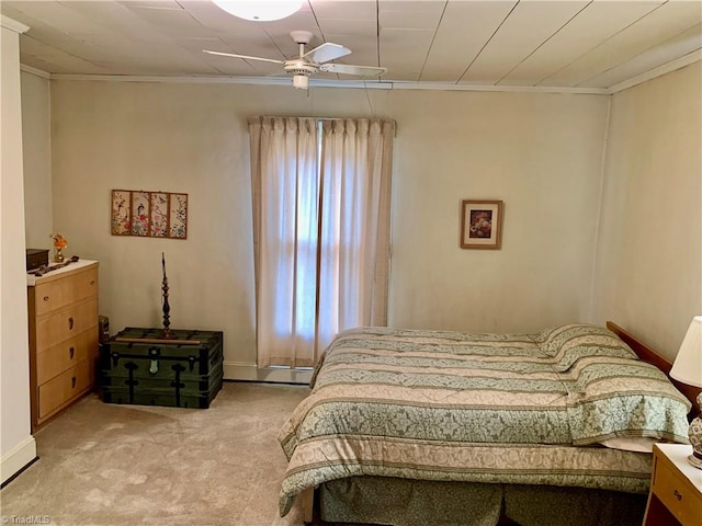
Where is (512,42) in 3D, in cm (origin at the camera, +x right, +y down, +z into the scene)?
(87, -119, 293)

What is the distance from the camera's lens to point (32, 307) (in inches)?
136

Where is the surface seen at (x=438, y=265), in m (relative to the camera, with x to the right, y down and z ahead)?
(0.71, 0.02, 4.44)

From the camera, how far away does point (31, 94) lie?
4.18 meters

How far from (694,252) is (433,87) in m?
2.23

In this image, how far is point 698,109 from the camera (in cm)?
297

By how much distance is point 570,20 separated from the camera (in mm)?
2506

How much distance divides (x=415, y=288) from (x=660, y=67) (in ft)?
7.46

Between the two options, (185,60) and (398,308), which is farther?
(398,308)

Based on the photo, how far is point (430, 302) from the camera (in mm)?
4477

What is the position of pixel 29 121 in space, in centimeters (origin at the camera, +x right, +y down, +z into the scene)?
(-247, -109, 416)

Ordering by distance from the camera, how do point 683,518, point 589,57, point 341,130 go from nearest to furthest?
1. point 683,518
2. point 589,57
3. point 341,130

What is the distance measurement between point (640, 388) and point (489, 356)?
0.96 m

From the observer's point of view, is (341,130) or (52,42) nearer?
(52,42)

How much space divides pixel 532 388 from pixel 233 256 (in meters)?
2.65

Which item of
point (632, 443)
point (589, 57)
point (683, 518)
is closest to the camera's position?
point (683, 518)

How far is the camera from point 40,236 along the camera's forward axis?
4.36 metres

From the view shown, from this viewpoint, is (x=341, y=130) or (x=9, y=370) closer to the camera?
(x=9, y=370)

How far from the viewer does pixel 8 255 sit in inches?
115

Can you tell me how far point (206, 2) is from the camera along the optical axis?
2.42 meters

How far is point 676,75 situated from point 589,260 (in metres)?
1.59

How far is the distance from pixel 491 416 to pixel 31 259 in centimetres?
306

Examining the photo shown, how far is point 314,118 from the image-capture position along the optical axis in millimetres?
4270
